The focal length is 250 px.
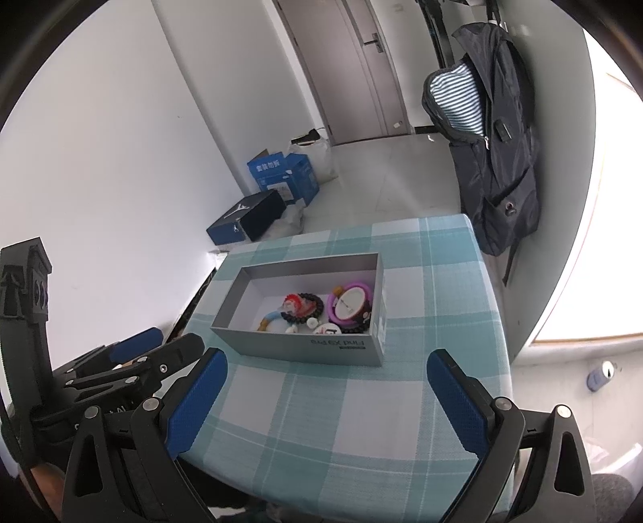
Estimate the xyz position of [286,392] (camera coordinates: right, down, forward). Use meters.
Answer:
(-0.044, 0.120, 0.242)

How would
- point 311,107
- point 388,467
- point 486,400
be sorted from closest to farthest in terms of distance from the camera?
point 486,400 < point 388,467 < point 311,107

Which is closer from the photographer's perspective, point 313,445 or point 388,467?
point 388,467

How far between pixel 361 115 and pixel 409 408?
2.54m

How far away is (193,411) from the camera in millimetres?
70

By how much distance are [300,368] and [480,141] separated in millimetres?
450

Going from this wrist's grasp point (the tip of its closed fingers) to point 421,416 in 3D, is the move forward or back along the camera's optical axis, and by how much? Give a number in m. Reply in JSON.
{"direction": "forward", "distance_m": 0.052}

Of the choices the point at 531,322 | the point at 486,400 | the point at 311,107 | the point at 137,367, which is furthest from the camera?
the point at 311,107

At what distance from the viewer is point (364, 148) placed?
200.4 cm

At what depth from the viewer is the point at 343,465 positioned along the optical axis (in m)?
0.17

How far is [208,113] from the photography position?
1.05 m

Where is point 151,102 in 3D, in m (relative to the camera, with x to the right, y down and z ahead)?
(-0.826, -0.823, 0.702)

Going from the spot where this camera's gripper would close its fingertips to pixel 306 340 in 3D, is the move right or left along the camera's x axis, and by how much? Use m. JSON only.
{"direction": "left", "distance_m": 0.020}

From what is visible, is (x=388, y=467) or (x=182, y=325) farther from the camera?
(x=182, y=325)

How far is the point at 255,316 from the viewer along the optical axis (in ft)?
1.09

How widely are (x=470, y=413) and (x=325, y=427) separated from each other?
176 millimetres

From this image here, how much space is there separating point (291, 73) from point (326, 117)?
0.61 m

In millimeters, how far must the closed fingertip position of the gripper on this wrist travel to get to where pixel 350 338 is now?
70

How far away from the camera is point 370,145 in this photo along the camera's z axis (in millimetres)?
2026

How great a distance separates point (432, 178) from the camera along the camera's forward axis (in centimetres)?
129.0

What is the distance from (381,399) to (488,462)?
0.18 m

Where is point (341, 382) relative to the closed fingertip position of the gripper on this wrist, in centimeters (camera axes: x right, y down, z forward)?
(1.2, 6.6, 10.2)

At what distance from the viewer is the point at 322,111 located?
6.878 feet

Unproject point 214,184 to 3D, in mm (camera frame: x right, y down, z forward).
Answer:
(-610, -504, 1157)

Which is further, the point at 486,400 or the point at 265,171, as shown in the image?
the point at 265,171

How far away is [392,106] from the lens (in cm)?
186.5

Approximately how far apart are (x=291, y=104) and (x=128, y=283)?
1.92m
